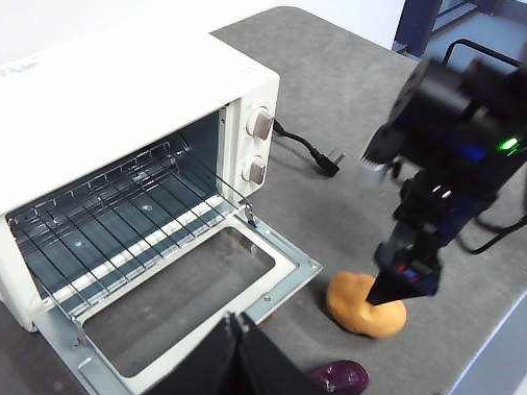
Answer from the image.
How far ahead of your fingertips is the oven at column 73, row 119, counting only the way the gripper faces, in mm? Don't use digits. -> Three hundred sixty-nine millimetres
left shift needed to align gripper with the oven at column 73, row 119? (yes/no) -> Yes
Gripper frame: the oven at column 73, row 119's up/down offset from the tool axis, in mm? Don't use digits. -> Up: thirteen millimetres
